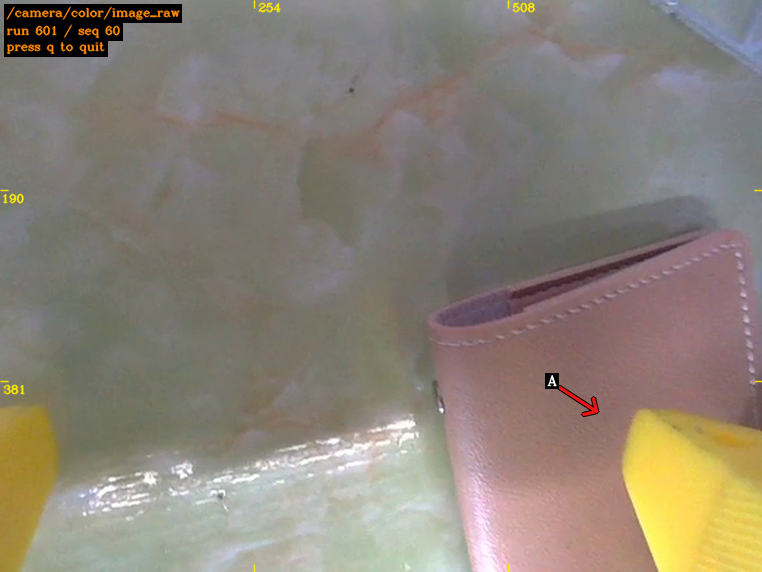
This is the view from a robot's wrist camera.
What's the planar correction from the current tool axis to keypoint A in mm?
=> Right 50 mm, down 14 mm
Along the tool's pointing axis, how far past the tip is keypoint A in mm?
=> 11 mm
